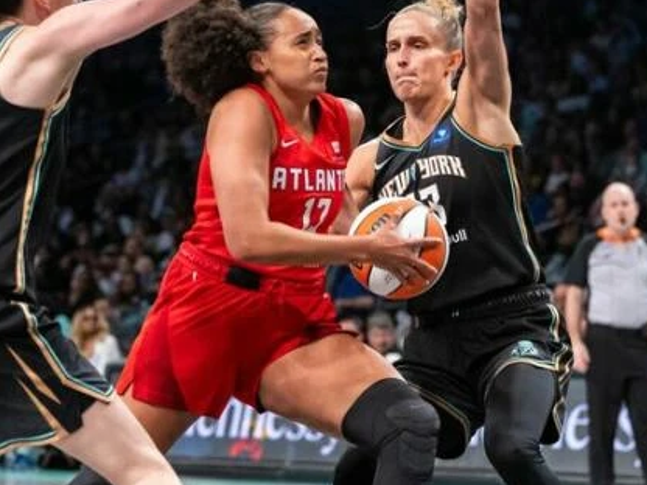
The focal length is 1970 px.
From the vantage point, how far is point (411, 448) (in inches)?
218

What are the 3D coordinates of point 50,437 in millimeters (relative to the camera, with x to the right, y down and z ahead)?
(-707, 505, 5092)

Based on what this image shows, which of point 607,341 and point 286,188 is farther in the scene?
point 607,341

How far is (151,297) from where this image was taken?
21.3 metres

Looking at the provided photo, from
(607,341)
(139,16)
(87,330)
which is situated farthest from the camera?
(87,330)

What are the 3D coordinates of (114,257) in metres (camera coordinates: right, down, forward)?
(-2.51, 0.18, 23.59)

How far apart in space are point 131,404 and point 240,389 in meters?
0.34

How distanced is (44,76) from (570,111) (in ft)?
64.6

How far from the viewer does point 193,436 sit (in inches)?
723

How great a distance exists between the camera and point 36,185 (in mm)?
5207

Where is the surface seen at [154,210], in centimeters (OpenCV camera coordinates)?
(-221, -42, 2584)

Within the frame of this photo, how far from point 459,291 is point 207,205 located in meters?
0.89

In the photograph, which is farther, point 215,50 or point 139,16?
point 215,50

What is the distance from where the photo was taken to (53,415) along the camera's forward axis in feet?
16.7

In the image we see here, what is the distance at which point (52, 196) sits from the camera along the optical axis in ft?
17.4

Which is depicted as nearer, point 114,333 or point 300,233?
point 300,233

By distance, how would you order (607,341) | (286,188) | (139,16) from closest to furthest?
(139,16)
(286,188)
(607,341)

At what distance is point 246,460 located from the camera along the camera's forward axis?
17740 millimetres

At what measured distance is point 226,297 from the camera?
19.2ft

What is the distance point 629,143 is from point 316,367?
16.8 meters

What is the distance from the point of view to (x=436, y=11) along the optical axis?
6482 millimetres

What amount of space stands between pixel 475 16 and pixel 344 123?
1.71 feet

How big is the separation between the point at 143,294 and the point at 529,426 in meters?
15.6
